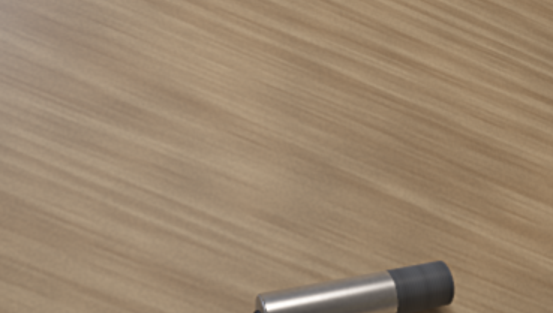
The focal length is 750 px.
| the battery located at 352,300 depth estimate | 160 mm |
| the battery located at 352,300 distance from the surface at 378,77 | 72 mm |
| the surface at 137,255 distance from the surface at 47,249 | 18 mm |
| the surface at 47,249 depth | 167 mm |
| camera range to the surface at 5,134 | 180 mm |
